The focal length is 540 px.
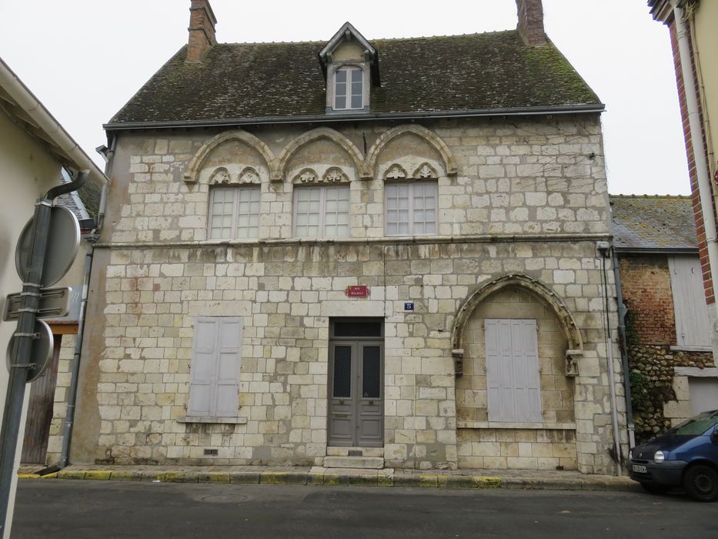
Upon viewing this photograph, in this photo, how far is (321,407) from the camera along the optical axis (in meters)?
9.89

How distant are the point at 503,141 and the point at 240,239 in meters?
5.57

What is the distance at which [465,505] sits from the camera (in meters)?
7.36

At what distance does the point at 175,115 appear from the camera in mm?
11453

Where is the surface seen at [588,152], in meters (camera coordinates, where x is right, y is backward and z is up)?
(4.43, -10.39, 2.27)

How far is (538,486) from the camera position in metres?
8.70

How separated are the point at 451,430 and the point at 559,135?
6.02m

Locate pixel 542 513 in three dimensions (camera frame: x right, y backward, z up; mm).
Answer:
(2381, -6961, -3163)

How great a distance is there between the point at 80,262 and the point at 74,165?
742cm

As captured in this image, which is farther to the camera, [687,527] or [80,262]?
[80,262]

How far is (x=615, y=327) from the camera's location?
971 cm

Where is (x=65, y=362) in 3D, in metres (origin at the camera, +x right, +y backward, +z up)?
(-5.69, -10.40, -1.79)

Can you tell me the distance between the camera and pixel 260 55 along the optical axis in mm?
13820

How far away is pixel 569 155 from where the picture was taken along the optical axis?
1044 cm

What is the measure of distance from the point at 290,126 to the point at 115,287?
15.6 ft

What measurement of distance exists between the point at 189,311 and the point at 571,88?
8890mm

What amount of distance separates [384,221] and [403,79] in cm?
372

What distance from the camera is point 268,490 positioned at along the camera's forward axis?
27.3ft

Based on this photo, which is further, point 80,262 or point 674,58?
point 80,262

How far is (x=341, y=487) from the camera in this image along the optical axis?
8.59 meters

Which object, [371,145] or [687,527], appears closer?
[687,527]
